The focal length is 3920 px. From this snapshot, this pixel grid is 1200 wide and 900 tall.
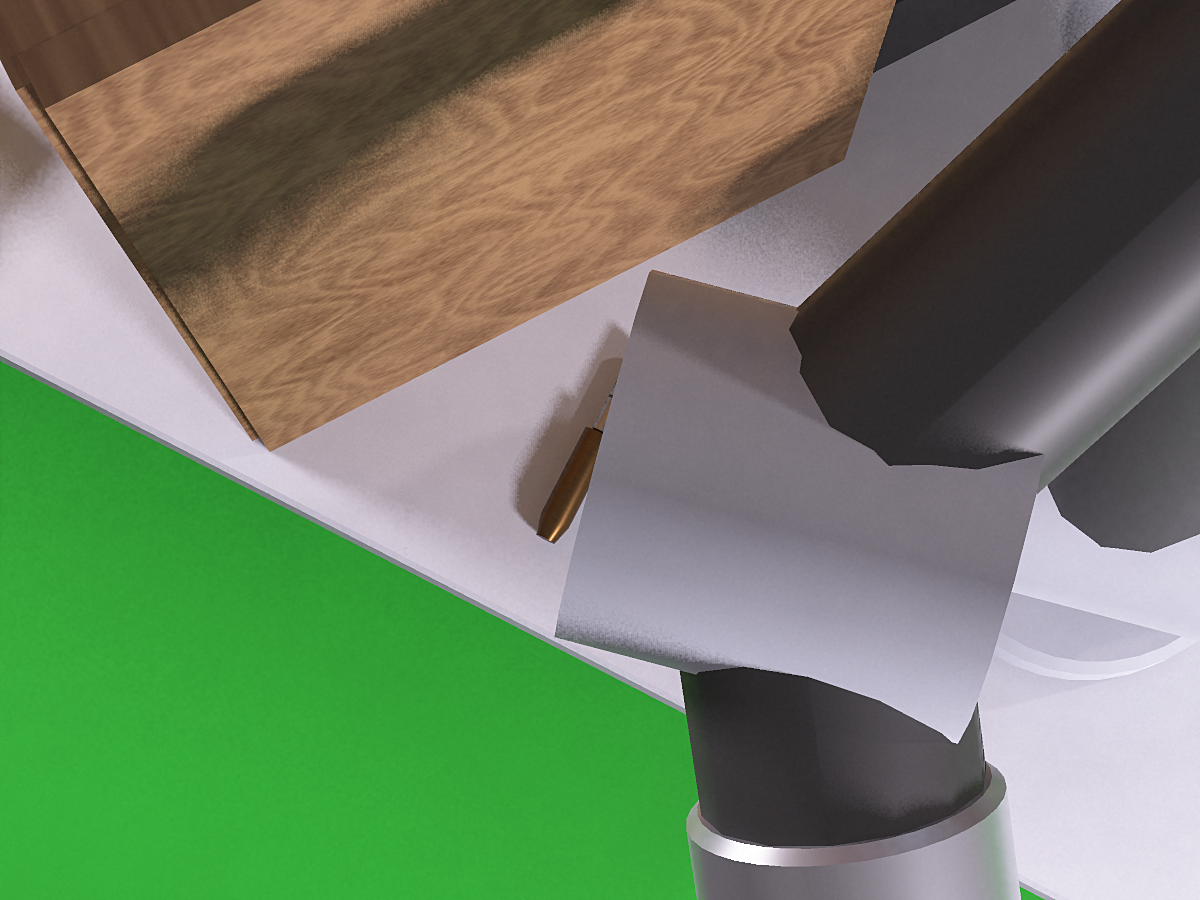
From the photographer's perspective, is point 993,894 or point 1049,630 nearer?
point 993,894

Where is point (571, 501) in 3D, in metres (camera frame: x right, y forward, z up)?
(-0.009, 1.307, -0.017)

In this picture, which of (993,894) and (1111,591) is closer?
(993,894)

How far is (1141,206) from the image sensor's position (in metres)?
0.82

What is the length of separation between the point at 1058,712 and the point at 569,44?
1.418ft

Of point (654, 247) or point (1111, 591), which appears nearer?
point (1111, 591)

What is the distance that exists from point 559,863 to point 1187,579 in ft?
2.60

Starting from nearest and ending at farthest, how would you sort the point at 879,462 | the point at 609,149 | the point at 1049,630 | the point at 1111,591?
1. the point at 879,462
2. the point at 609,149
3. the point at 1111,591
4. the point at 1049,630

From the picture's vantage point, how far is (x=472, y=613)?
1.95 metres

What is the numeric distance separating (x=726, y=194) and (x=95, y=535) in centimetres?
74.3

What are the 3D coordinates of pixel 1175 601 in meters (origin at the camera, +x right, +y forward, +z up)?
(0.174, 1.189, -0.046)

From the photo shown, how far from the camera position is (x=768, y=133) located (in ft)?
3.97

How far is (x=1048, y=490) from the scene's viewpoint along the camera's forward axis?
1.18m

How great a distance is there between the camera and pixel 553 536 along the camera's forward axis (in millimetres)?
1307

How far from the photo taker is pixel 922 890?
880 millimetres

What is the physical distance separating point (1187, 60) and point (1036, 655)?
1.583ft

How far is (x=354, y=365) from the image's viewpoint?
123.8 centimetres

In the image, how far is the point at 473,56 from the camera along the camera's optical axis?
36.01 inches

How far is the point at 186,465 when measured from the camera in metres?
1.96

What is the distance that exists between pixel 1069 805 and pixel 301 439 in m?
0.28

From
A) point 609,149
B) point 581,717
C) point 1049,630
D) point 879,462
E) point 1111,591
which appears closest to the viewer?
point 879,462

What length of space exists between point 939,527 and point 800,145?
0.43m

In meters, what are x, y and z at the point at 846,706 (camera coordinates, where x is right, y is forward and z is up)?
(0.055, 0.870, -0.057)
